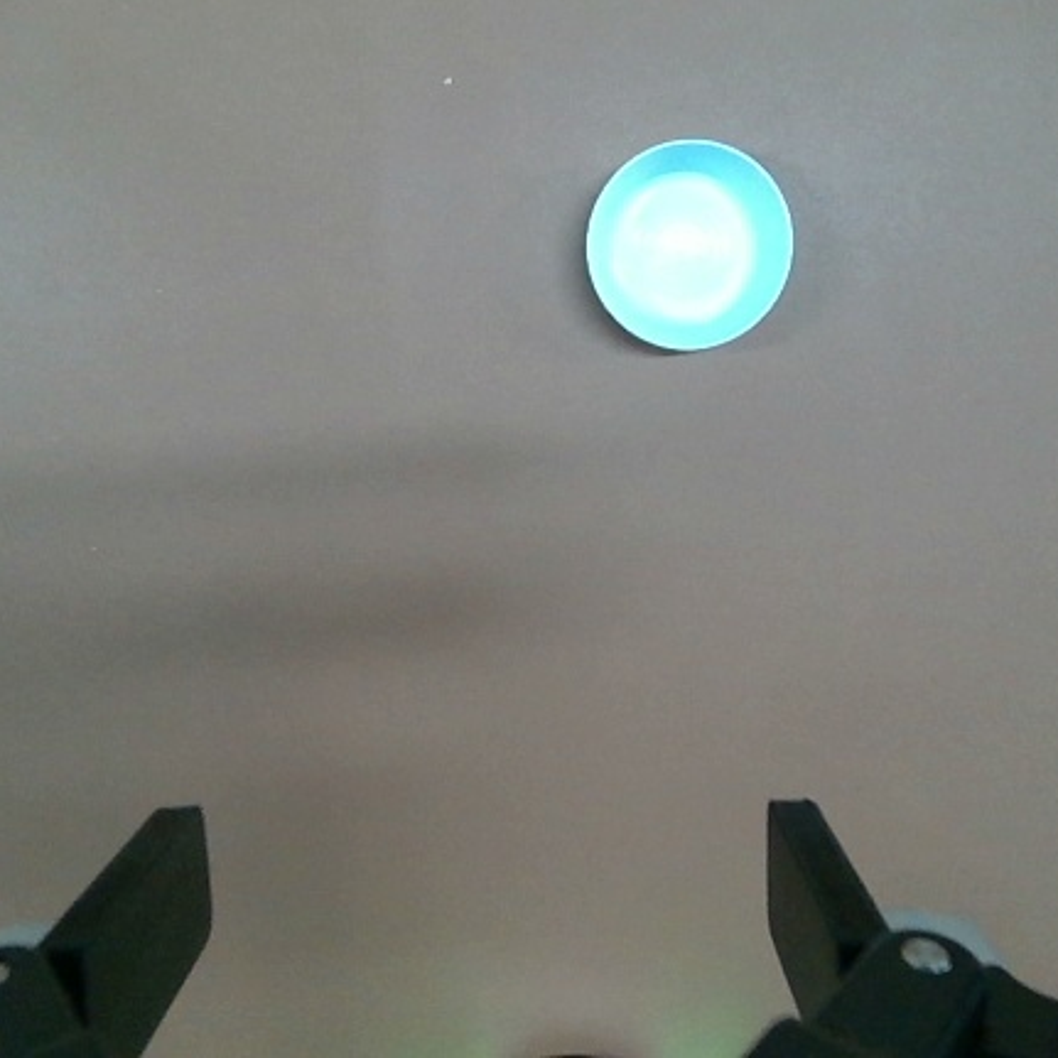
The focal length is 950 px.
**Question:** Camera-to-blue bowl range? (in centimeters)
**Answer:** 58.6 centimeters

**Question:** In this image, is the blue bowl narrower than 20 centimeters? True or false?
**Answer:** true

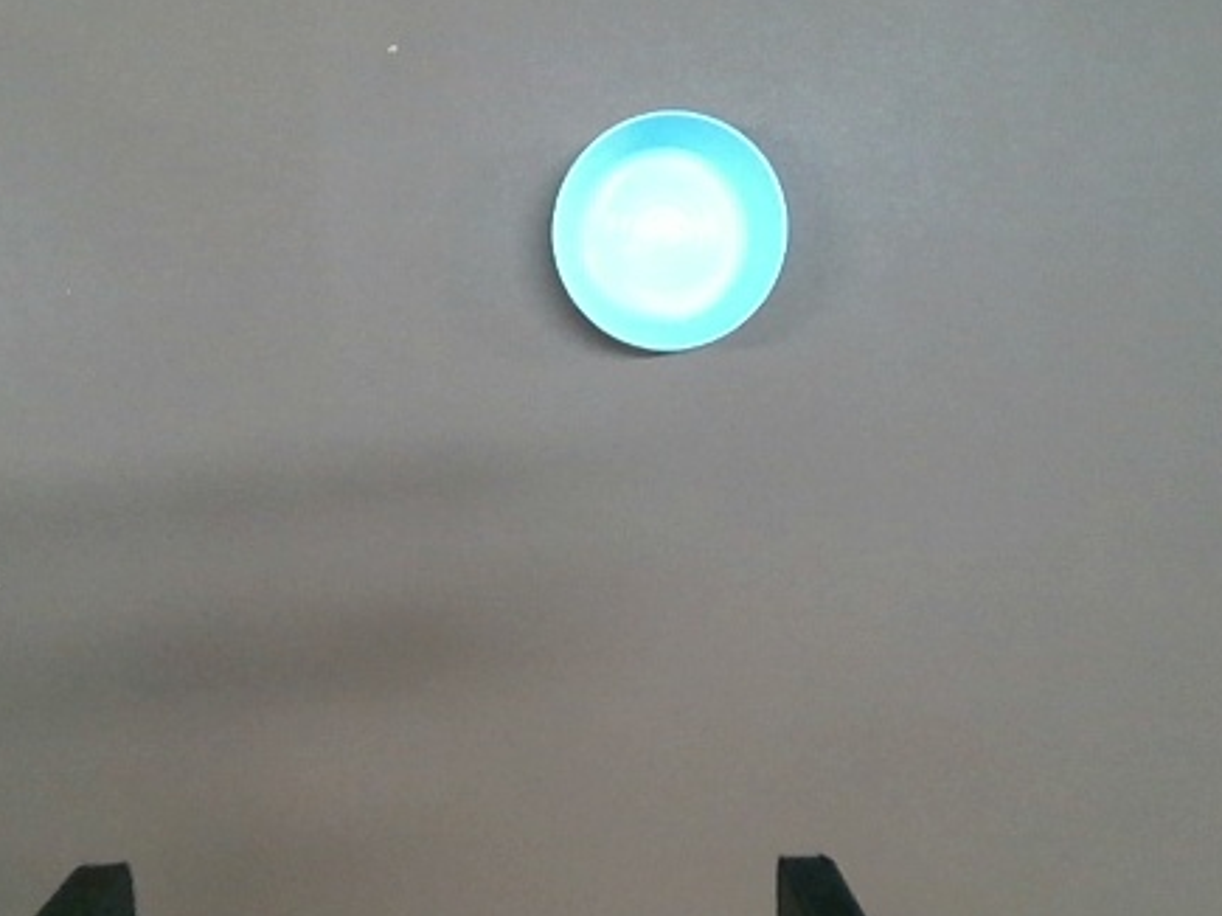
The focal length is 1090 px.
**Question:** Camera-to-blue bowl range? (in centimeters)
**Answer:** 58.8 centimeters

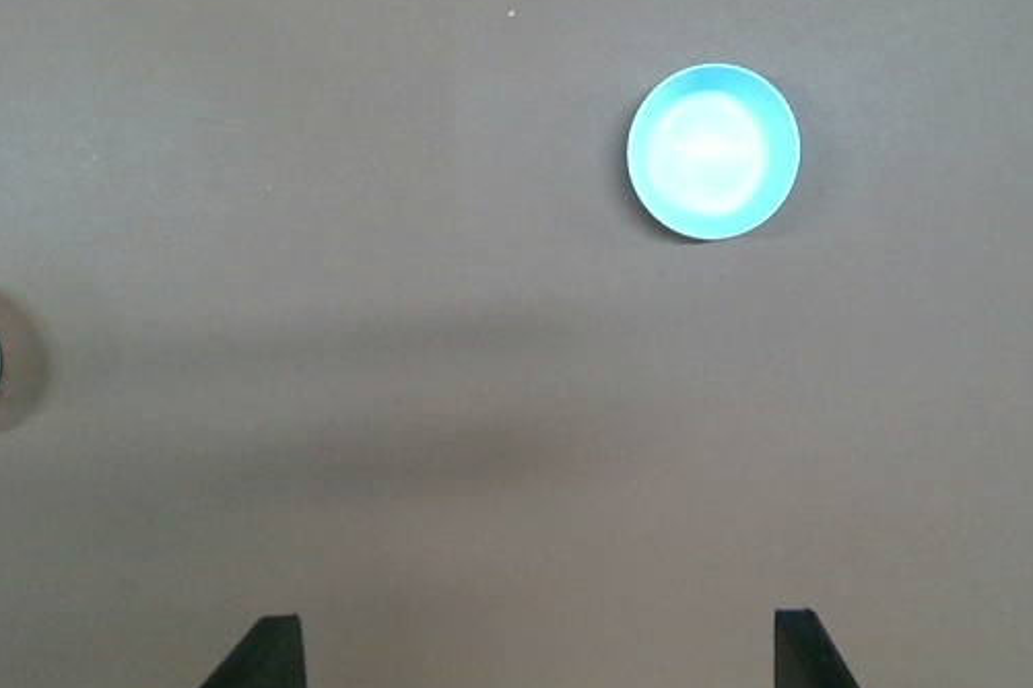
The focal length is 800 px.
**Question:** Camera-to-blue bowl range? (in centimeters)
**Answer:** 58.8 centimeters

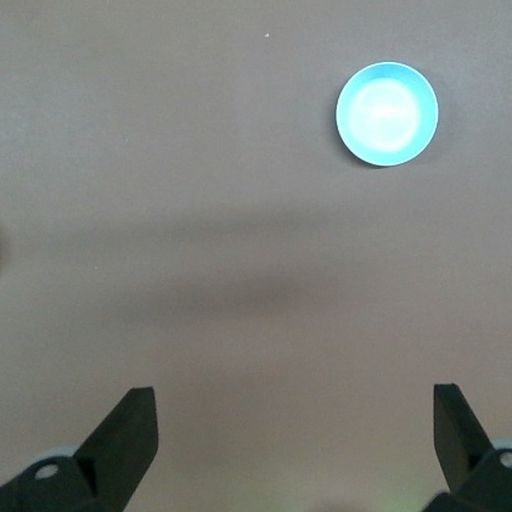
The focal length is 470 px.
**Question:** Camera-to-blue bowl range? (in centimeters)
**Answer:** 58.9 centimeters

